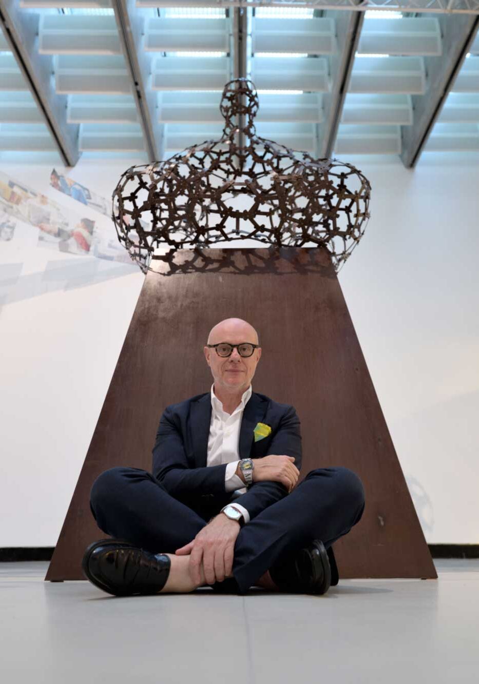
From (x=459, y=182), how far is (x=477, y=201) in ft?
0.93

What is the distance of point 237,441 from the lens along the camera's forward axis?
182 cm

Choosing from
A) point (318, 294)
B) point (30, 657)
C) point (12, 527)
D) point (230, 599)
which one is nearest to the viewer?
point (30, 657)

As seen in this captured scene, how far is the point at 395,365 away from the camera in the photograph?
211 inches

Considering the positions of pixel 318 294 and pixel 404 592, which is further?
pixel 318 294

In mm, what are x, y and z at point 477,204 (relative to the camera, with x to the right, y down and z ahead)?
(2207, -1272, 6121)

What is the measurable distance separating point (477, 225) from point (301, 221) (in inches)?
142

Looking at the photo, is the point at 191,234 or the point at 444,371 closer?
the point at 191,234

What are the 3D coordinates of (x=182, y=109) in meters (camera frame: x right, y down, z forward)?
(-0.53, -2.18, 6.17)

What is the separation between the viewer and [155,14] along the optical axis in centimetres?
560

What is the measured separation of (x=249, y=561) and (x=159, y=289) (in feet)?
6.25

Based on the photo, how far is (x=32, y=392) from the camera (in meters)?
5.14

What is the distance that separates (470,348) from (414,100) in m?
2.47

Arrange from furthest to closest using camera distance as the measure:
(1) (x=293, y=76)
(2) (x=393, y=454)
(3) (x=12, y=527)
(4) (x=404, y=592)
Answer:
(1) (x=293, y=76) → (3) (x=12, y=527) → (2) (x=393, y=454) → (4) (x=404, y=592)

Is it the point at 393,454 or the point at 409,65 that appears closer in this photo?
the point at 393,454

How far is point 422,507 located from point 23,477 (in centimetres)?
293

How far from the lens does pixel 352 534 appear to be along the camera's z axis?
219cm

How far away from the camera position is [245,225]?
19.3ft

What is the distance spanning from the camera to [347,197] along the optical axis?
9.42 feet

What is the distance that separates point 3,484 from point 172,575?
3909mm

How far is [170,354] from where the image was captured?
107 inches

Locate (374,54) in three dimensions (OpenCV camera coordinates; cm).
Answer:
(113, -242, 555)

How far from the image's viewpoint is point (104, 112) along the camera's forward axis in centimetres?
618
